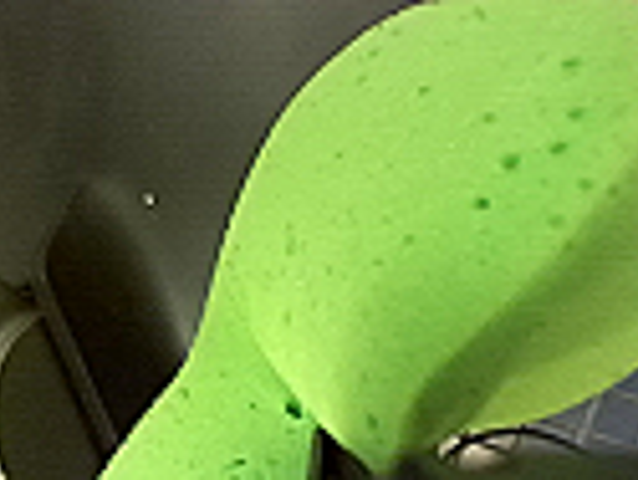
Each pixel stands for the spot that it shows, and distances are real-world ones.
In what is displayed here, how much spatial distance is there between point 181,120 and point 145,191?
0.04 metres

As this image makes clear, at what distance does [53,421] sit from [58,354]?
0.03 meters

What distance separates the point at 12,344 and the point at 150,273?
0.07 m

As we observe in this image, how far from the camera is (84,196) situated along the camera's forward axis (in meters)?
0.23

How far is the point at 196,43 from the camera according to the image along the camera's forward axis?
0.728 feet

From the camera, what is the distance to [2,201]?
0.29 meters

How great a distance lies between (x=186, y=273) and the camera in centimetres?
23.1

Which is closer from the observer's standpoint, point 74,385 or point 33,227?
point 74,385

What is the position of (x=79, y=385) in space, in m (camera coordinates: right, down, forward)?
(-0.112, 0.068, 0.198)

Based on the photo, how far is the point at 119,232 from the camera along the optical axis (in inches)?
8.98

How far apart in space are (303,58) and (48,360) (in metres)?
0.18

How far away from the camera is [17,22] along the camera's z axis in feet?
0.95

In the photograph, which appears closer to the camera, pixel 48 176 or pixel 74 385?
pixel 74 385

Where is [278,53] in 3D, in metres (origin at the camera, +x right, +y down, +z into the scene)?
(-0.020, -0.089, 0.213)

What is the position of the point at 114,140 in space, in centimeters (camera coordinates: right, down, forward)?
(-11.3, -5.5, 23.8)

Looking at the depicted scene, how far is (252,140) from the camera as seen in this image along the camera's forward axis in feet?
0.72

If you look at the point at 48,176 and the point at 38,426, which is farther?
the point at 48,176

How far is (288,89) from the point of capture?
21.3 centimetres

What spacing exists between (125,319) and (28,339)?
0.143 feet

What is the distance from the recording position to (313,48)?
21.0 cm

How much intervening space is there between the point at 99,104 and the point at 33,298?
11.2cm
